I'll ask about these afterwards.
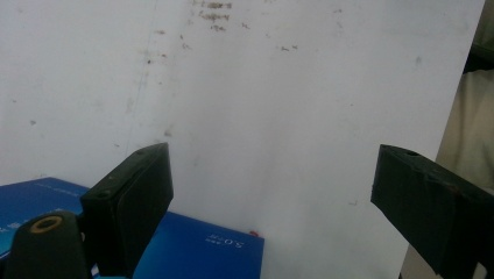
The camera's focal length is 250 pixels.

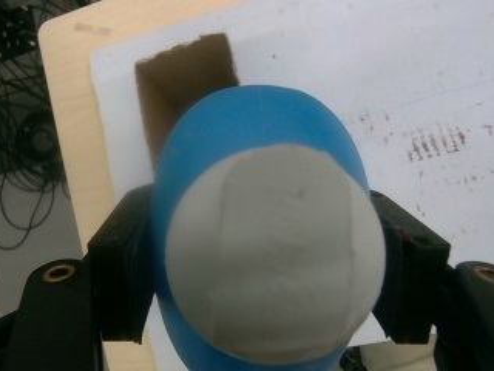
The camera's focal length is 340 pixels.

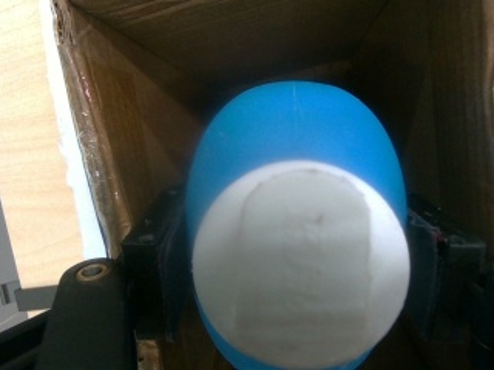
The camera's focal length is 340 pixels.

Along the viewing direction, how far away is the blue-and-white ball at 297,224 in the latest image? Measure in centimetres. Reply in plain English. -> The camera is 6.1 cm from the blue-and-white ball at 297,224 in the latest image.
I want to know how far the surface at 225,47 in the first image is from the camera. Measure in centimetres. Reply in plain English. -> 24.9 cm or so.
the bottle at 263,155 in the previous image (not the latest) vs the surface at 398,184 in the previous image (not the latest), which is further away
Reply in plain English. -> That's the surface at 398,184 in the previous image (not the latest).
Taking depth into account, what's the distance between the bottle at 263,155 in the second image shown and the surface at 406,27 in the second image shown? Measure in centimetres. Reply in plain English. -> Approximately 49.4 cm.
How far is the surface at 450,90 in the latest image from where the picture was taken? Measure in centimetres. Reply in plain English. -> Roughly 9.0 cm.
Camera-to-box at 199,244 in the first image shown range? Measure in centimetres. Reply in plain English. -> The camera is 21.5 cm from the box at 199,244 in the first image shown.
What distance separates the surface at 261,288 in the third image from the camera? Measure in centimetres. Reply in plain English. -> Approximately 6.3 cm.
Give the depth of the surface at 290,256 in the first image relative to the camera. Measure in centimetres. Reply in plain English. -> Roughly 25.3 cm.
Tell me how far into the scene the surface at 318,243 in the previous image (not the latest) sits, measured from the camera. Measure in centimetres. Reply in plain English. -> 6.0 cm.
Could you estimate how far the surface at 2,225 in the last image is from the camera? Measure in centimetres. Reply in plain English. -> I'd say 116.2 cm.
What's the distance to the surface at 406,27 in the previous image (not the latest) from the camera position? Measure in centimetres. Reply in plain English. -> It's about 46.1 cm away.
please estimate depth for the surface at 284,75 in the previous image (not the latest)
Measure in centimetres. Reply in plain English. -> Roughly 47.3 cm from the viewpoint.
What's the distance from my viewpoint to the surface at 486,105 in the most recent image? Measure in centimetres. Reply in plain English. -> That's 7.3 cm.
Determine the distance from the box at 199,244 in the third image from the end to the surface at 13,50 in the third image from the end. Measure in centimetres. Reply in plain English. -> approx 29.3 cm
